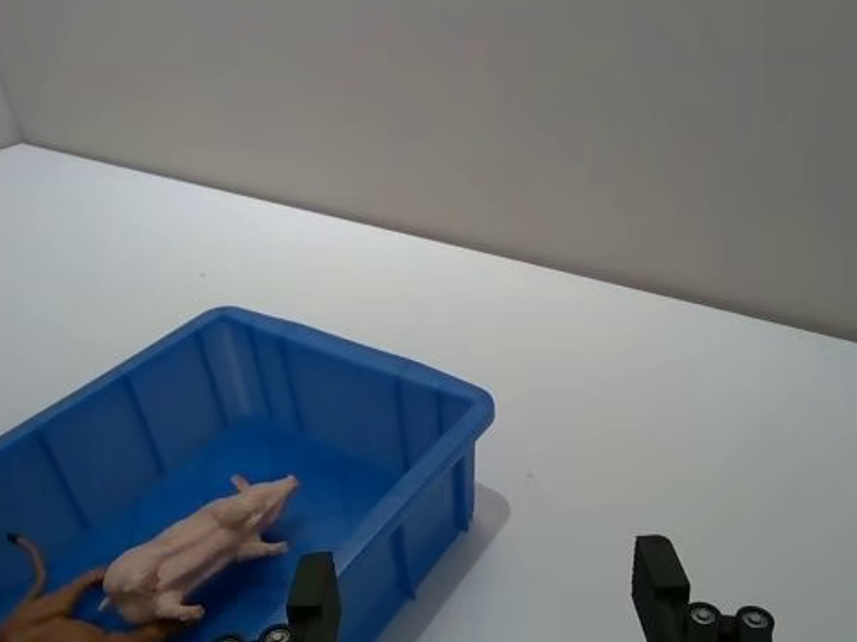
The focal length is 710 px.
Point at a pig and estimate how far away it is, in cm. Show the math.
Pixel: (150, 579)
Edge pixels: (121, 614), (289, 497)
Apparent size = sqrt((289 - 121)^2 + (614 - 497)^2) = 205 px
Actual size: about 8.5 cm
Distance = focal length * actual size / apparent size = 710 * 8.5 / 205 = 29.4 cm
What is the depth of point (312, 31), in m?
0.56
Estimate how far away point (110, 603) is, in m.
0.31
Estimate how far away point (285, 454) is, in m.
0.39
